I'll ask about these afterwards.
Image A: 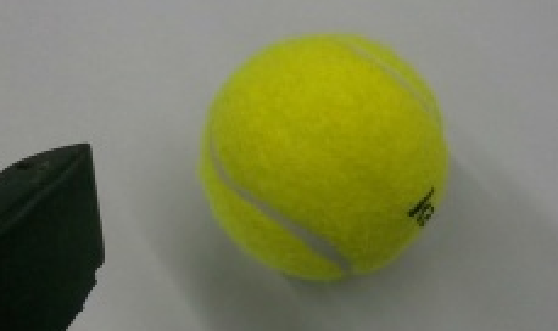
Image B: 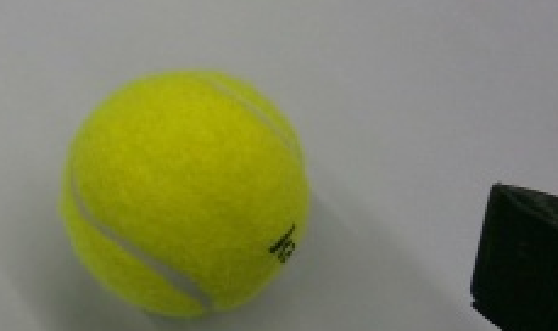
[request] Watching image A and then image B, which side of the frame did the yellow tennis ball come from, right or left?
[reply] Right
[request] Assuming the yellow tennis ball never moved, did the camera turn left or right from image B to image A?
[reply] Left
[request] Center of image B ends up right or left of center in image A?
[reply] Right
